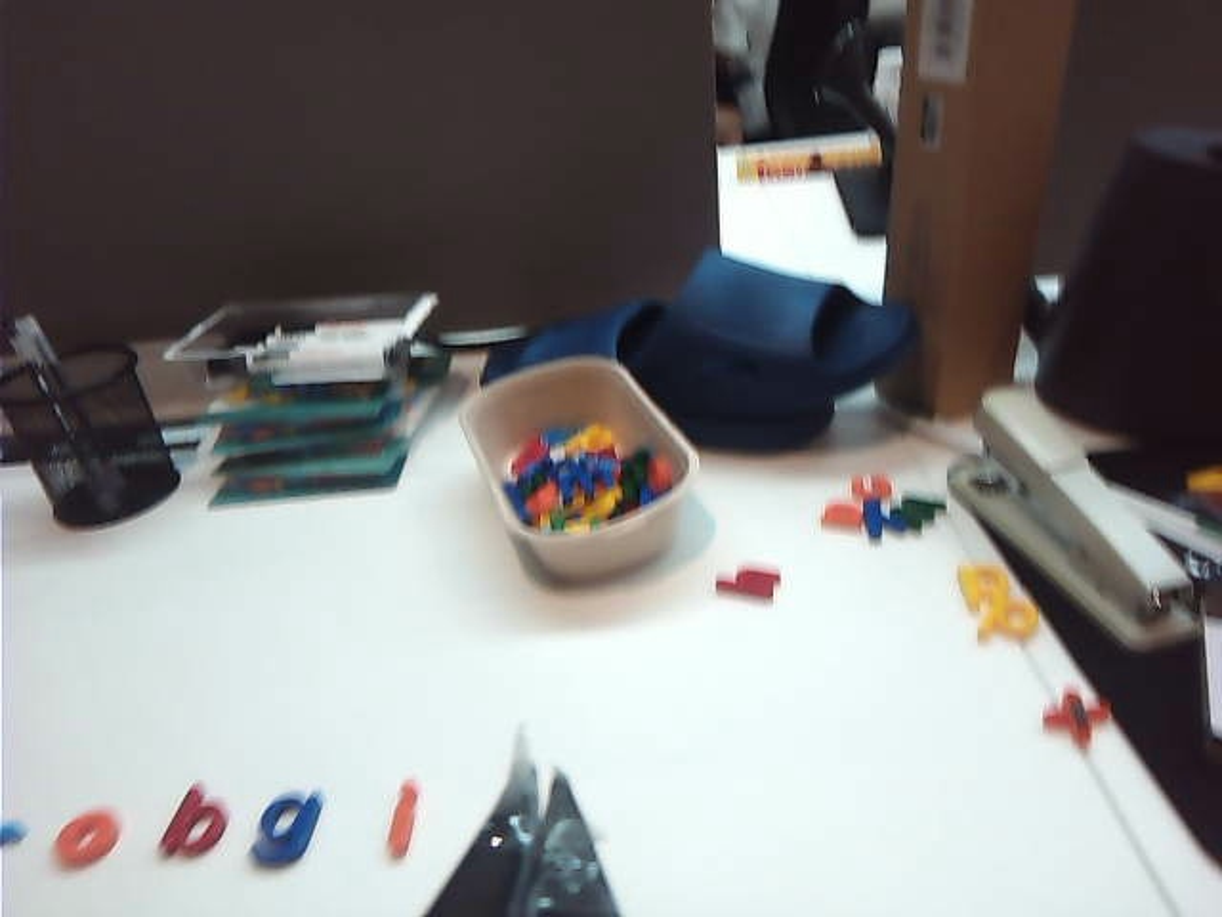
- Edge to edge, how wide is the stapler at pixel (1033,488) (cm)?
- approx. 5.1 cm
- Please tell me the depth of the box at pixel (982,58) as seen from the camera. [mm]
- approx. 476 mm
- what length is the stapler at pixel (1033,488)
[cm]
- approx. 15.0 cm
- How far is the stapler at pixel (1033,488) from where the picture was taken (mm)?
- approx. 453 mm
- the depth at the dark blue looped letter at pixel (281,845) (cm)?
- approx. 35.2 cm
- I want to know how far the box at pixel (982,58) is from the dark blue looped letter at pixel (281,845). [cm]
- approx. 51.6 cm
